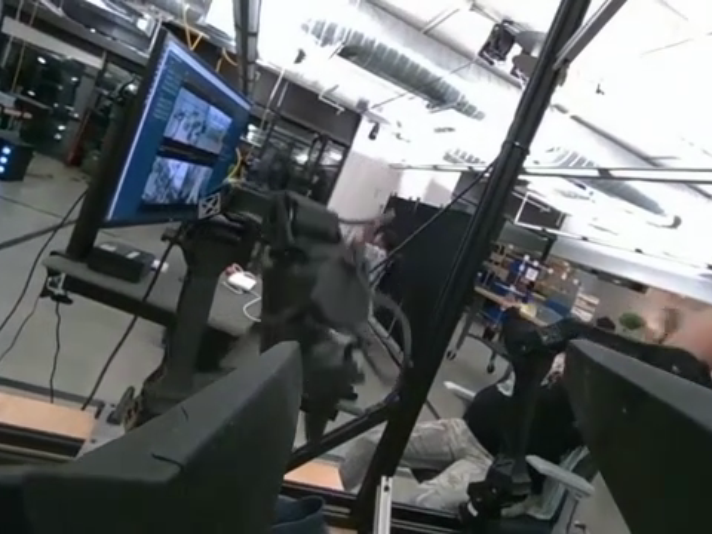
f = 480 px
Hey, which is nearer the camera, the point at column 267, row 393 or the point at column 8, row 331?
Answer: The point at column 267, row 393.
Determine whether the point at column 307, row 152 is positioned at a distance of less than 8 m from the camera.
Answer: Yes.
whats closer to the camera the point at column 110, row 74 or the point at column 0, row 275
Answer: The point at column 0, row 275.
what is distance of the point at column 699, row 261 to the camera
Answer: 4.88 m.
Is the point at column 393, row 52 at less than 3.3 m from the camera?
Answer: No.
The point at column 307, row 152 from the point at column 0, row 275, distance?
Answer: 3.00 m.
